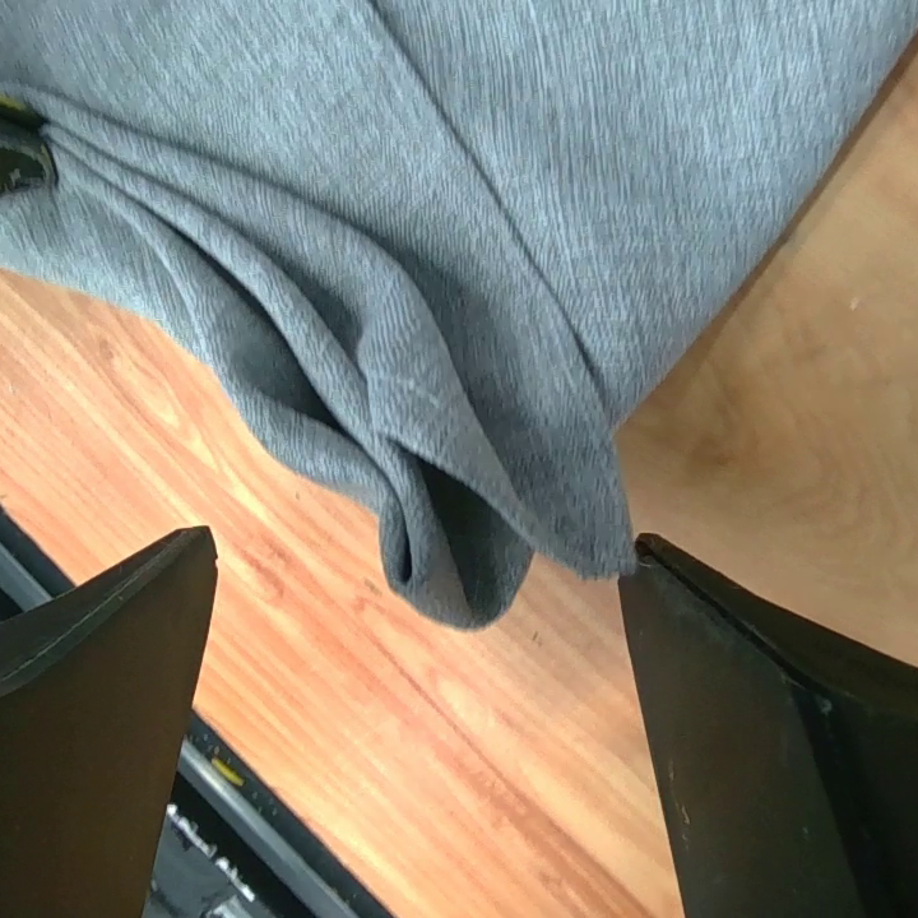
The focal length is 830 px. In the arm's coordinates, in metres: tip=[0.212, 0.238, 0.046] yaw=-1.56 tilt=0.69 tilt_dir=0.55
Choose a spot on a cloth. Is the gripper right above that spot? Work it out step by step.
Cloth: pixel (434, 205)
Spot straight below the gripper: (412, 550)
Gap right in the picture ≈ -0.005 m, ignoring height (the point only appears right of the landing spot because of the viewpoint)
Gap up in the picture ≈ 0.060 m
Picture right, in the arm's axes = (cos(yaw), sin(yaw)) = (cos(-1.56), sin(-1.56)) = (0.011, -1.000)
Picture up, in the arm's axes = (-sin(yaw), cos(yaw)) = (1.000, 0.011)
Move = gap right × picture right + gap up × picture up = -0.005 × (0.011, -1.000) + 0.060 × (1.000, 0.011) = (0.060, 0.006) m
Target = tip + move = (0.212, 0.238) + (0.060, 0.006) = (0.272, 0.244) m
Length of the move = √(0.060² + 0.006²) = 0.060 m
Lined up (within 0.02 m)? 0.060 ≥ 0.02, so no
